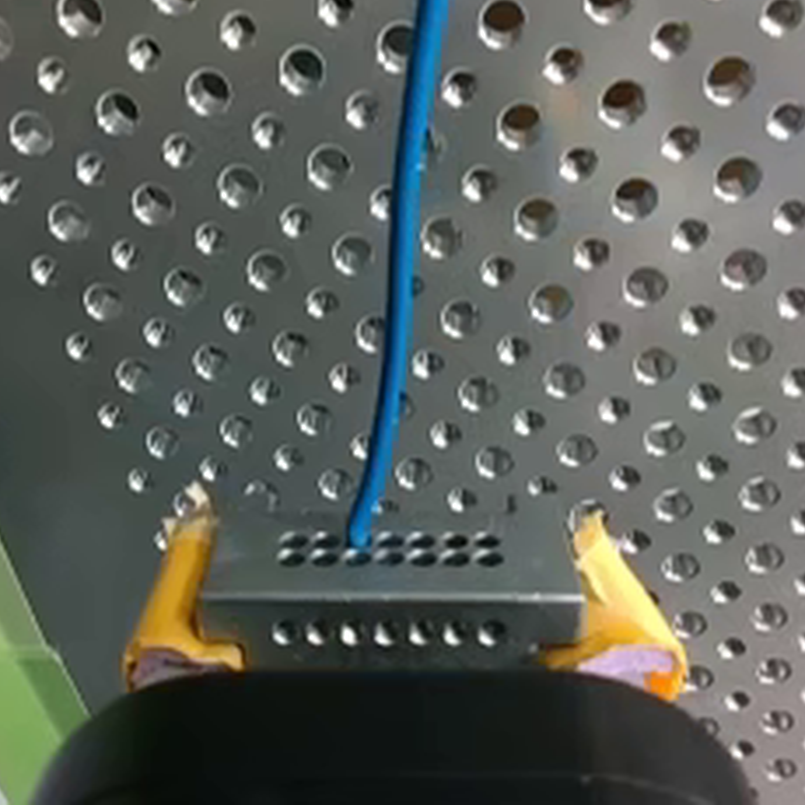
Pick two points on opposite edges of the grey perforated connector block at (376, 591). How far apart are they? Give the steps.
Real span ≈ 4.0 cm
Edges: (204, 589), (579, 594)
Span in the image = sqrt((579 - 204)^2 + (594 - 589)^2) = 375 px
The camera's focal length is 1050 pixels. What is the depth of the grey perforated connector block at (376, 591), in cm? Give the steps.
Distance from the camera = focal length * real span / span in the image = 1050 * 4.0 / 375 = 11.2 cm
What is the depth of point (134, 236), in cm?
23.3
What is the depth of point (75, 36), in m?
0.211
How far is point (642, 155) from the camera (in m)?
0.213
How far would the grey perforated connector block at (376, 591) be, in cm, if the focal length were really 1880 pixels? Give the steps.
Distance from the camera = focal length * real span / span in the image = 1880 * 4.0 / 375 = 20.1 cm
